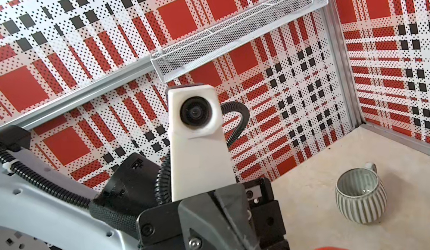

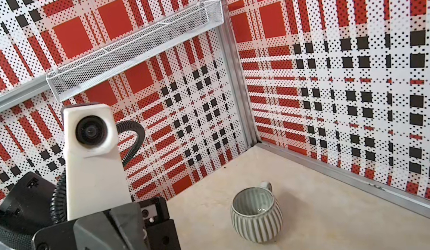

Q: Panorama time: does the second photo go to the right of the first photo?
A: yes
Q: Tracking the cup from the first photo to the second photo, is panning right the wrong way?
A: yes
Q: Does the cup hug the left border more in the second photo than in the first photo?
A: yes
